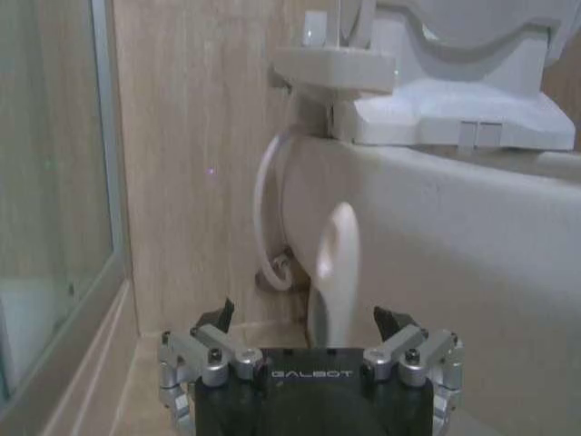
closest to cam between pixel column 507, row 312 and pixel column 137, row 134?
Pixel column 507, row 312

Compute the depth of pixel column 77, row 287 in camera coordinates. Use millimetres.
~398 millimetres

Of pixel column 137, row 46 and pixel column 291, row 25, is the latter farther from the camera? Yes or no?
Yes

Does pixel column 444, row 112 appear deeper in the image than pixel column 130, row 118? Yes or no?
No

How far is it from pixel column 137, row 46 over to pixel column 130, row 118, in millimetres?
~111 millimetres

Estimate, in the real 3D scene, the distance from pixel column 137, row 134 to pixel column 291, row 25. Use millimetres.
~392 millimetres

